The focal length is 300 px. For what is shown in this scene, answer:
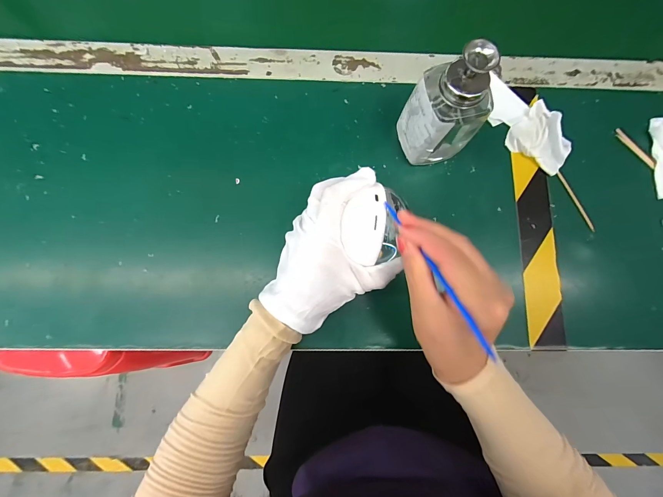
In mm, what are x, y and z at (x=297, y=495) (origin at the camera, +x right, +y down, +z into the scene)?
(-45, 320, 391)

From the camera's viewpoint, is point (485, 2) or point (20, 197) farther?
point (485, 2)

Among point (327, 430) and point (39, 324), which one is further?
point (327, 430)

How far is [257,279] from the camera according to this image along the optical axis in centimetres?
30.9

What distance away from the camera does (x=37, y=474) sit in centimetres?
94.7

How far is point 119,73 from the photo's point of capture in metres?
0.350

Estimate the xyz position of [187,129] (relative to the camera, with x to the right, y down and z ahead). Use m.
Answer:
(-0.161, -0.133, 0.335)

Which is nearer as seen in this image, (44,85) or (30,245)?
(30,245)

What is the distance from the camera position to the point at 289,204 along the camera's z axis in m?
0.323

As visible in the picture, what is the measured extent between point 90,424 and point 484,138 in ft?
4.466

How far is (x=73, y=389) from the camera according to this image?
0.995 m

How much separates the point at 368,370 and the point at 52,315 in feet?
1.317

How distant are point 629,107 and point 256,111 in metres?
0.444

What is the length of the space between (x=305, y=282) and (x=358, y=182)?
0.299 feet

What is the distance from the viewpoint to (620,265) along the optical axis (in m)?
0.594

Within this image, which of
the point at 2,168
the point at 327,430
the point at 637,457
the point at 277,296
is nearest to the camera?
the point at 277,296

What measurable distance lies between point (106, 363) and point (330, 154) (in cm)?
62.2

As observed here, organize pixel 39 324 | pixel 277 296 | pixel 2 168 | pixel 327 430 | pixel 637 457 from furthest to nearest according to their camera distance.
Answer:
pixel 637 457, pixel 327 430, pixel 2 168, pixel 39 324, pixel 277 296

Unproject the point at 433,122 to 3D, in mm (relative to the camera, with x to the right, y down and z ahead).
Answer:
(89, -109, 260)

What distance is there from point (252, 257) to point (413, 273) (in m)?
0.173

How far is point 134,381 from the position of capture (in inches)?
40.07

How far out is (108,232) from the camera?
31.4 cm

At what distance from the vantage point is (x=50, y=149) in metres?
0.333
